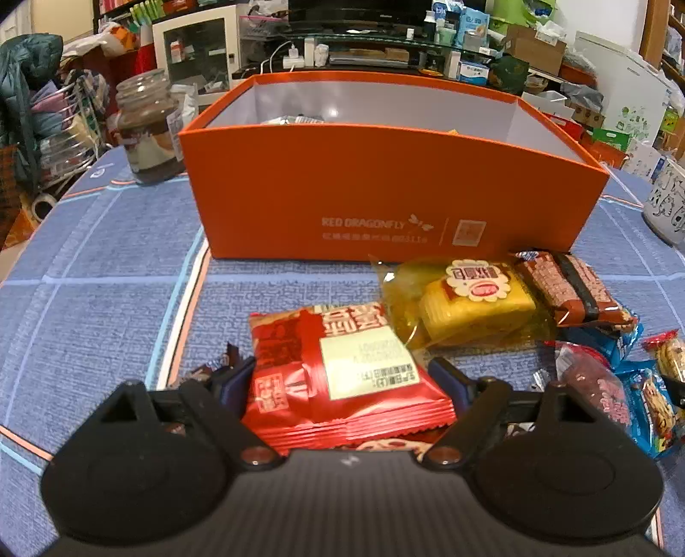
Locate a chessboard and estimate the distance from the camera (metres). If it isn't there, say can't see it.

can't see it

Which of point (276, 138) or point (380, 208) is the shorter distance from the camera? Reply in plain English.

Comparing how far point (276, 138) and point (380, 208) are from the camera, the nearer is point (276, 138).

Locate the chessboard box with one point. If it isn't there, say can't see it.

can't see it

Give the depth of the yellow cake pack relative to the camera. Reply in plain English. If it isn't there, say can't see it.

From where the picture was taken, the yellow cake pack is about 0.164 metres away.

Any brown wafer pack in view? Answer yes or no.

Yes.

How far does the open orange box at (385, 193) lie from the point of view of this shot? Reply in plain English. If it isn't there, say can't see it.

Along the camera's viewing axis, the open orange box at (385, 193) is 0.181 metres out.

